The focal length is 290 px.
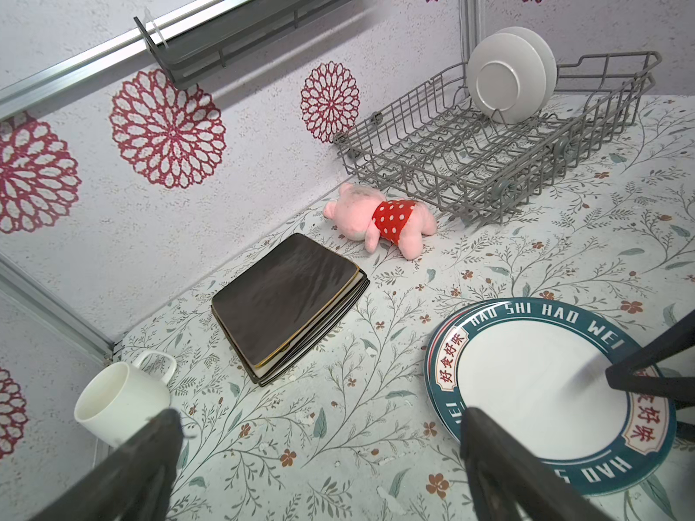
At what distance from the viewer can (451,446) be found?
0.990ft

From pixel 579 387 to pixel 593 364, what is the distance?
27mm

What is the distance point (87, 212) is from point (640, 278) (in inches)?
34.23

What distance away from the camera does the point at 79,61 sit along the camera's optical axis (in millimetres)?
431

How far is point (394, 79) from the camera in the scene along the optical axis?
79.8 cm

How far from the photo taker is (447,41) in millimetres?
846

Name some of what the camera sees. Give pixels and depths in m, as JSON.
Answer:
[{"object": "mug", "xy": [121, 402], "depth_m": 0.366}, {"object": "pig", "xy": [378, 218], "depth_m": 0.511}, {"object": "rack", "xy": [501, 191], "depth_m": 0.505}, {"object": "desk", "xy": [383, 361], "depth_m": 0.388}]

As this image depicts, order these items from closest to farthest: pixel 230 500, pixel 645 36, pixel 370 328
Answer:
1. pixel 230 500
2. pixel 370 328
3. pixel 645 36

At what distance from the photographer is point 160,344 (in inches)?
21.56

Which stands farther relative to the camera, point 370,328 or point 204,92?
point 204,92

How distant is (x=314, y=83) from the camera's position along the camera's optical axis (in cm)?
68.5

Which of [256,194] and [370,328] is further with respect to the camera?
[256,194]

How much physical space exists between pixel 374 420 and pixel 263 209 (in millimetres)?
548

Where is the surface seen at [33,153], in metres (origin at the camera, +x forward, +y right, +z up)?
(0.457, -0.542, 0.173)

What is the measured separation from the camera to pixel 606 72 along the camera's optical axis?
676mm

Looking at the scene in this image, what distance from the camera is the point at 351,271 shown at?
0.442 m

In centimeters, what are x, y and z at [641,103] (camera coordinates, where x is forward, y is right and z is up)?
(60.2, 55.7, 28.0)

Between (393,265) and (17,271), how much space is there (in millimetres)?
697
